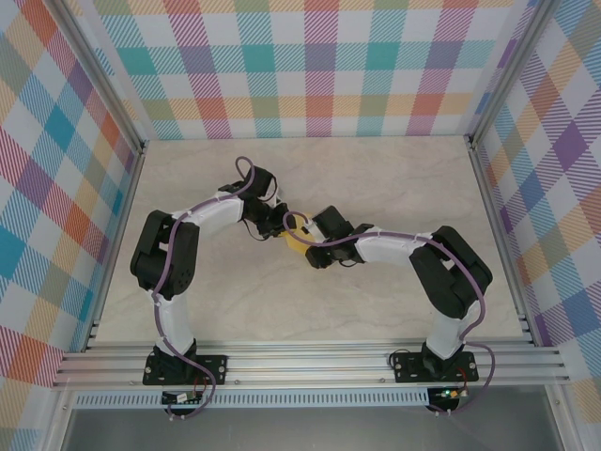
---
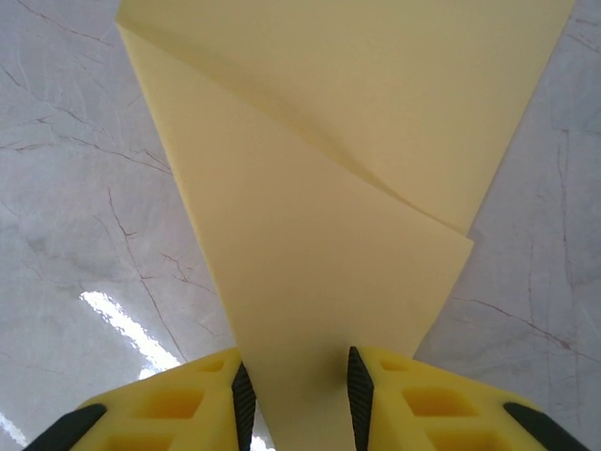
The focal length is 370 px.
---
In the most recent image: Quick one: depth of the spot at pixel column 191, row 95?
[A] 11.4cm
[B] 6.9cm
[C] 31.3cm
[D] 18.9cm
A
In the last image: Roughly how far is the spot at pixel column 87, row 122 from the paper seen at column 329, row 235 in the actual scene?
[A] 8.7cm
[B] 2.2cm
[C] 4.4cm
A
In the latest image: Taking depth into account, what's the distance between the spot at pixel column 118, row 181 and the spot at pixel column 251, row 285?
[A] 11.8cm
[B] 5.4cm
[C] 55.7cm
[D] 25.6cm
B
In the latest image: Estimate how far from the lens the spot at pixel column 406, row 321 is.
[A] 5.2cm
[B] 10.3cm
B
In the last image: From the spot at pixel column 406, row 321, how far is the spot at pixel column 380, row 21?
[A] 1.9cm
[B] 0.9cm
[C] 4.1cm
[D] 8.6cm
D
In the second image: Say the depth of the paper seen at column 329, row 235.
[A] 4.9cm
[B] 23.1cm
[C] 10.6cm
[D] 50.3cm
C
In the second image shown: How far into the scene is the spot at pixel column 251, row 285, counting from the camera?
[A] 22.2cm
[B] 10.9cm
B
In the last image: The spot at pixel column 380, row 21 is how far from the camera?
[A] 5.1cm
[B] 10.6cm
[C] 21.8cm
B
